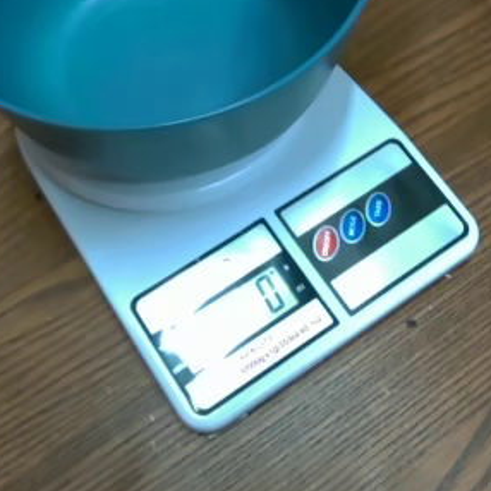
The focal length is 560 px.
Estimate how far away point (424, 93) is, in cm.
29.3
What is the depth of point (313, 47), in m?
0.242
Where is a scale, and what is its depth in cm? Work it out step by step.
Location: (253, 258)
Edge pixels: (104, 291), (389, 118)
Size in the image = √((389 - 104)² + (291 - 118)²) = 333 px
Physical size ≈ 15.1 cm
Distance = focal length × physical size / size in the image = 560 × 15.1 / 333 = 25.4 cm
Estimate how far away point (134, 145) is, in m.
0.176
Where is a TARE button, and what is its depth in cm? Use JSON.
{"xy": [378, 205], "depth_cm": 24.7}
